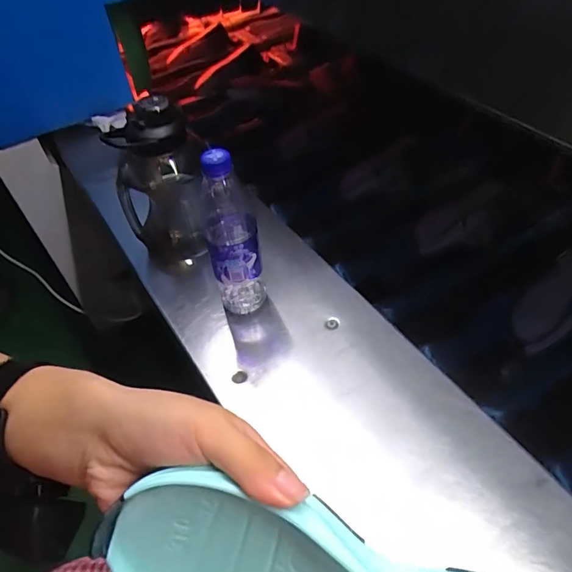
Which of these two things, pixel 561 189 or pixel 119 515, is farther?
pixel 561 189

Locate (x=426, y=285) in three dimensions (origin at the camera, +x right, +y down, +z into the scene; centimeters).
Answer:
(20.1, 0.0, 66.5)

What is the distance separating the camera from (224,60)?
42.69 inches

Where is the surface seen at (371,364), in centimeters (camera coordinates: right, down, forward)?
(10.2, 9.3, 55.5)

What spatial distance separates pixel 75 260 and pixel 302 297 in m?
0.89

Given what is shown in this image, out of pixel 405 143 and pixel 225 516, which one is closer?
pixel 225 516

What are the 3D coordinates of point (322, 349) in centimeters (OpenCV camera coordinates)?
(4.6, 7.9, 58.1)

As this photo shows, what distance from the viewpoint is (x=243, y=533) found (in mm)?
216

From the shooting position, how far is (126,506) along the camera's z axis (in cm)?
20.6

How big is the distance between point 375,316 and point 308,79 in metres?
0.63

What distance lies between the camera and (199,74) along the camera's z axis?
1.10 metres

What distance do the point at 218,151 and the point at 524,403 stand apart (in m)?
0.46

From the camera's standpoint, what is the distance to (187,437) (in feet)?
0.68

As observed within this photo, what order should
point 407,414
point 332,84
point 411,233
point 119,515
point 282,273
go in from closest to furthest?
point 119,515 < point 407,414 < point 282,273 < point 411,233 < point 332,84

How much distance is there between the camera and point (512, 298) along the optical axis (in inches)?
24.82

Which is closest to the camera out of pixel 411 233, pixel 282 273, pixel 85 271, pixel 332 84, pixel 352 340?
pixel 352 340

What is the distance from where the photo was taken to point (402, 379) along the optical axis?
53.7 centimetres

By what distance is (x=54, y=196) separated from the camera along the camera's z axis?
1079 millimetres

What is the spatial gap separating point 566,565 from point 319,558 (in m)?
0.33

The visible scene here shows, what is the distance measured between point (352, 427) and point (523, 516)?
0.18m

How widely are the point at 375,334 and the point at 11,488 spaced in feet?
1.39

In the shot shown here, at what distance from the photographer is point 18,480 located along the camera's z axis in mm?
248

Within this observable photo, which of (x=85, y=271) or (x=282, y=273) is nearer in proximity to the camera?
(x=282, y=273)
